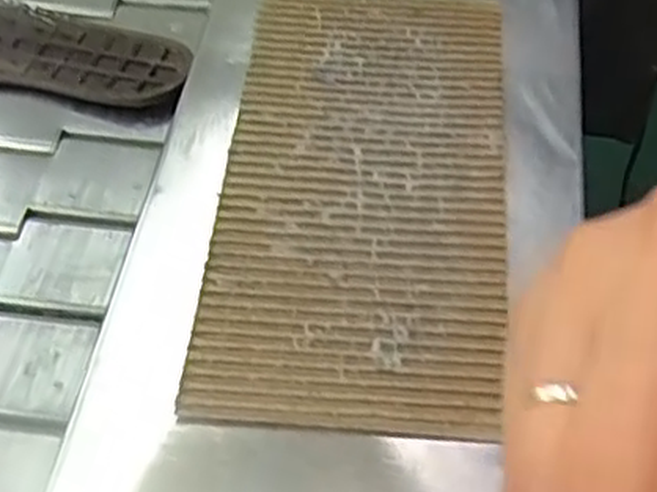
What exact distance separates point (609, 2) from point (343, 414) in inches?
16.56

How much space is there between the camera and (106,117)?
60.7 cm

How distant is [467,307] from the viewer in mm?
472

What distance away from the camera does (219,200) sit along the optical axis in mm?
512

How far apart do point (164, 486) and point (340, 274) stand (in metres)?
0.133

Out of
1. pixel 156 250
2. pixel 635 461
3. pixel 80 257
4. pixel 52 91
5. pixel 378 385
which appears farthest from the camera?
pixel 52 91

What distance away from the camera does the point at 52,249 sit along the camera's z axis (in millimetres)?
555

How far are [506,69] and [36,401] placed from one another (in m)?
0.332

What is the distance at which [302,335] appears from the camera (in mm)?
466

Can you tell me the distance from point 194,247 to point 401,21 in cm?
20.9

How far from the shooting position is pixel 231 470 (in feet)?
1.455

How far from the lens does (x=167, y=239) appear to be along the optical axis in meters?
0.501

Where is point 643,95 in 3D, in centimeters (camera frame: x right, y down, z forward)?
(26.8, -12.8, 75.6)

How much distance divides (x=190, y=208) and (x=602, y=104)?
0.415 metres

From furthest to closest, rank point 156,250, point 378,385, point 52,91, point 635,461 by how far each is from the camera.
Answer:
point 52,91, point 156,250, point 378,385, point 635,461

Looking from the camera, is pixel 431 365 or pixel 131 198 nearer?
pixel 431 365

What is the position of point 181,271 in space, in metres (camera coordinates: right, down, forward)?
(-0.076, 0.012, 0.487)

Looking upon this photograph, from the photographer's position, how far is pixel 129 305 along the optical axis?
0.483 metres

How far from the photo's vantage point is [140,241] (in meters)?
0.503

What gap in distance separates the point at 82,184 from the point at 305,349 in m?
0.203

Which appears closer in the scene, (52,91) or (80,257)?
(80,257)

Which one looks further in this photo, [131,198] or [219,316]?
[131,198]

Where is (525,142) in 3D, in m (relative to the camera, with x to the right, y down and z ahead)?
(0.116, -0.061, 0.530)
